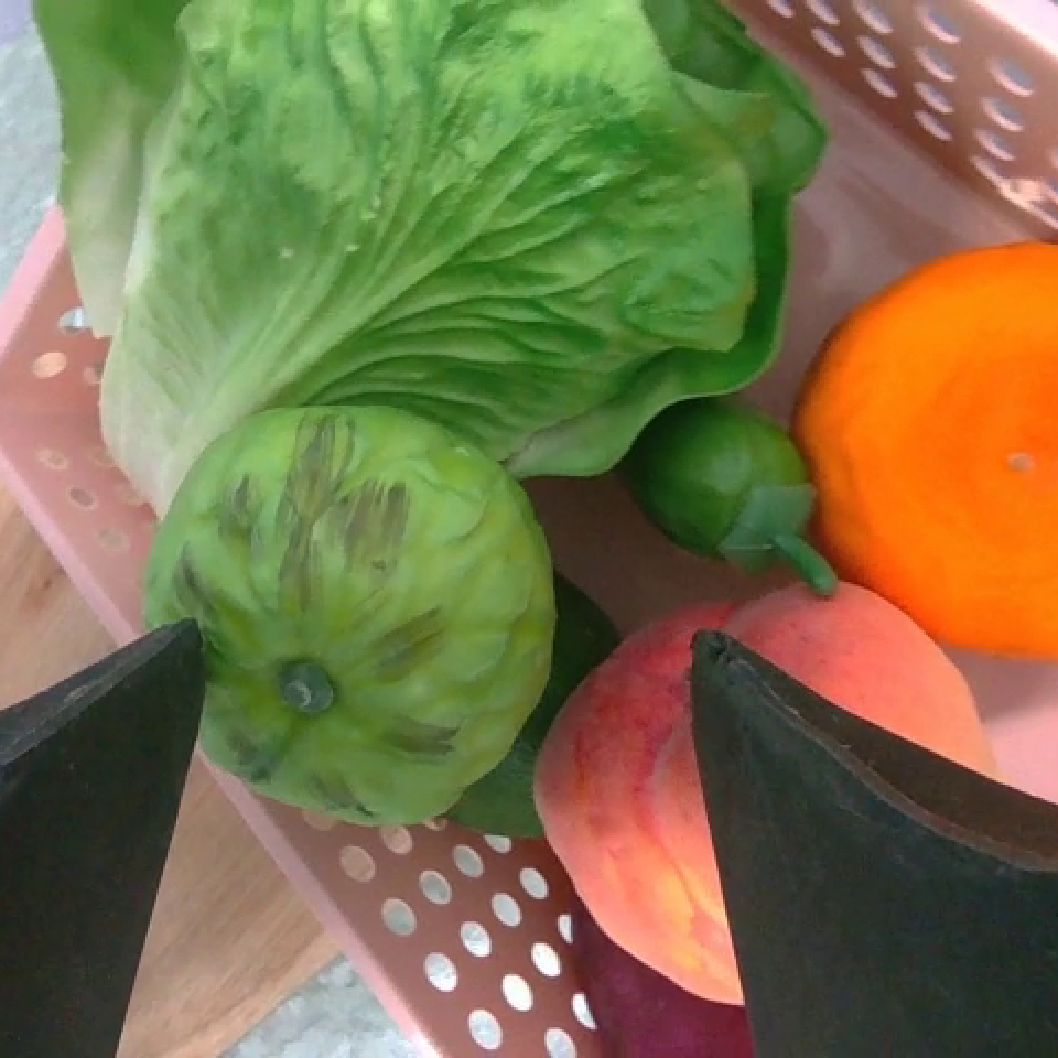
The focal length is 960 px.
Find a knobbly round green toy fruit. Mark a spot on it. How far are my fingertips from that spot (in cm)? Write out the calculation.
Where the fingertips would meet: at (440, 644), depth ≈ 14.9 cm
Knobbly round green toy fruit: at (347, 556), depth ≈ 14.0 cm
Forward = object depth − fingertip depth = 14.0 − 14.9 = -0.9 cm
Right of the fingertips ≈ -1.3 cm
Down from the fingertips ≈ -1.4 cm
Distance = √(forward² + right² + down²) = √((-0.9)² + (-1.3)² + (-1.4)²) = 2.1 cm
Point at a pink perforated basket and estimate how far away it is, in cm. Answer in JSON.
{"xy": [1015, 133], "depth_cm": 16.8}
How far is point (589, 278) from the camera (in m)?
0.16
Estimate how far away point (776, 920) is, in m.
0.10
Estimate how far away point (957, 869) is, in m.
0.06
